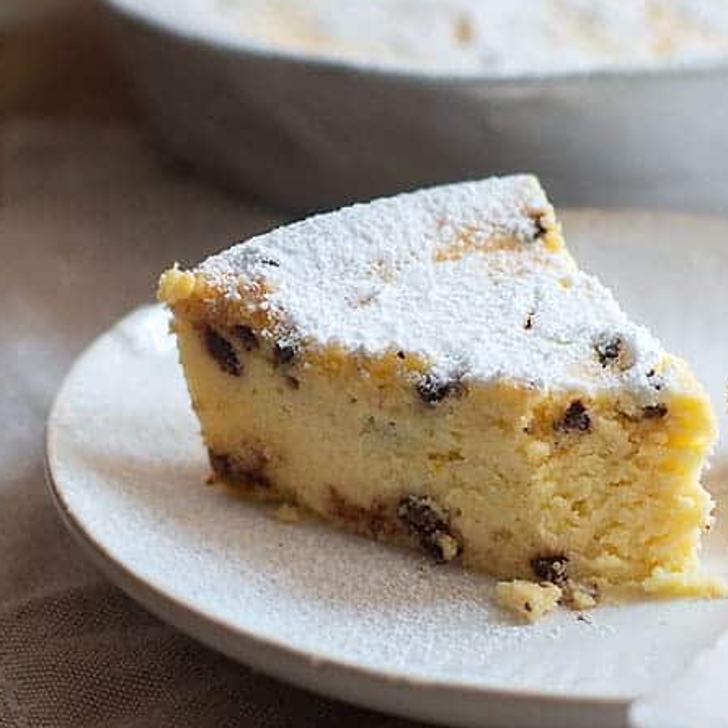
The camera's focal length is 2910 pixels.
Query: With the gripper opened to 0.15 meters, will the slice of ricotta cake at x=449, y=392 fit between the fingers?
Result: Yep
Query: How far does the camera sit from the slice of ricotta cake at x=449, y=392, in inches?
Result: Around 19.1 inches
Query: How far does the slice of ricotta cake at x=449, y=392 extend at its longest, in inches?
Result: Around 3.9 inches
